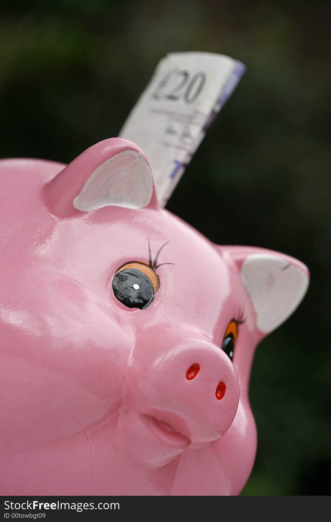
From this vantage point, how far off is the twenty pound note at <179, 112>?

It's about 16.3 in away.

